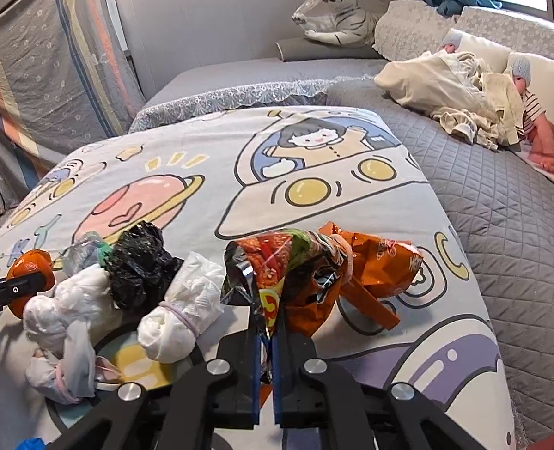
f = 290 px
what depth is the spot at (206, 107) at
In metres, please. About 1.203 metres.
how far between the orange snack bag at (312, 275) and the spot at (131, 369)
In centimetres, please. About 15.0 centimetres.
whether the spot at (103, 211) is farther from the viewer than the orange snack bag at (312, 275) Yes.
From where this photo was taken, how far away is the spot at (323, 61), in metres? About 1.601 metres.
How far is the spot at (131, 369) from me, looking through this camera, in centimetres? About 16.5 centimetres.
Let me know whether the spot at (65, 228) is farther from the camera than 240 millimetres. Yes.
